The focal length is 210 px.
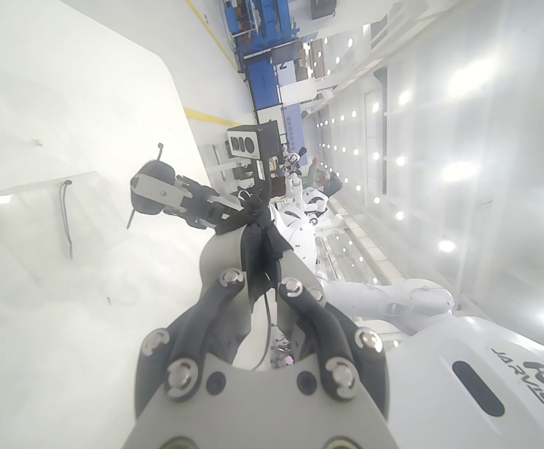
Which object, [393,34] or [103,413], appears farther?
[393,34]

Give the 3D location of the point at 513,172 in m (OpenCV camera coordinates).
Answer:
(3.740, -0.800, 3.399)

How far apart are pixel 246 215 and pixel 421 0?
606.5 centimetres

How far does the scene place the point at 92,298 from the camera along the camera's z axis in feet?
0.87

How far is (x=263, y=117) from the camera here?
5915 mm

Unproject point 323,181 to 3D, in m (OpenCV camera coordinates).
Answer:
(0.667, -0.547, 2.766)

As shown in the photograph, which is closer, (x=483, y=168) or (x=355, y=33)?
(x=483, y=168)

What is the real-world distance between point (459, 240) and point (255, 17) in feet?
20.04

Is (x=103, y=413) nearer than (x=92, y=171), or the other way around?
(x=103, y=413)

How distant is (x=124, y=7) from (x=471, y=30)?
5.08 m

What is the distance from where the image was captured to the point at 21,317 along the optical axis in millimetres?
195

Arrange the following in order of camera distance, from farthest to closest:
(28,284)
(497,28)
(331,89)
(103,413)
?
(331,89)
(497,28)
(103,413)
(28,284)

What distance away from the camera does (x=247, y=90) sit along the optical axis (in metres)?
5.73

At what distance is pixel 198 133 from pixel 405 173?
4.92 meters

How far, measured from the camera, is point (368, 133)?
241.39 inches

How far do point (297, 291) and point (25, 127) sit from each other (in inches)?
13.90

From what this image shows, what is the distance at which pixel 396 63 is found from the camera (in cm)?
503.6

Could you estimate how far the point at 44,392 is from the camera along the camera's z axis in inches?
7.80

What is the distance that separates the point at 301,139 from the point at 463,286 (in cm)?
516.1

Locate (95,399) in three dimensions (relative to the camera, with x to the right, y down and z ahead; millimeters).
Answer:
(-213, 212, 242)

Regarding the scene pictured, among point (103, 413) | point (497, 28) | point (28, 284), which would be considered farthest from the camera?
point (497, 28)

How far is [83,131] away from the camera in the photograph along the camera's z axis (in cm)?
30.6

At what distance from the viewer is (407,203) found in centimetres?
527.0
